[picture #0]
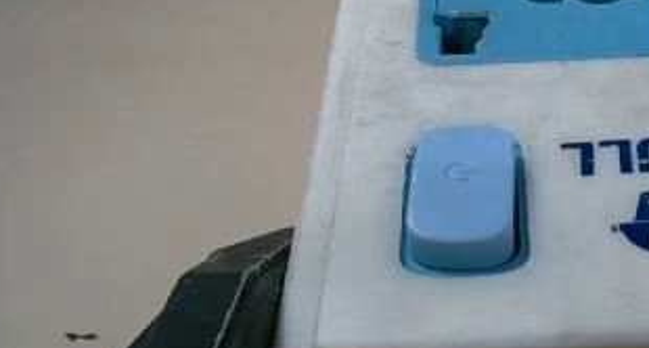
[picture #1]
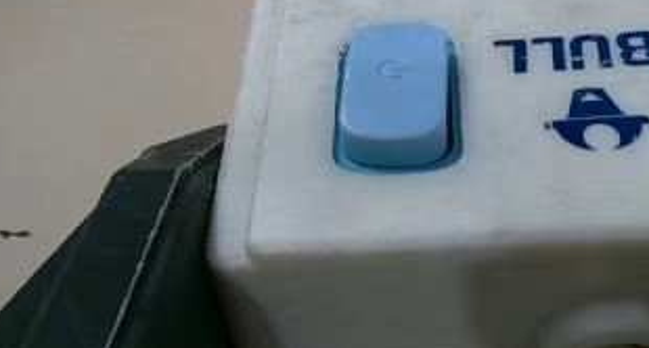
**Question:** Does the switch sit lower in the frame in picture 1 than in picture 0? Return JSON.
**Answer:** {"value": "no"}

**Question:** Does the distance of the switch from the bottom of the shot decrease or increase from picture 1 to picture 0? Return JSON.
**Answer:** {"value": "decrease"}

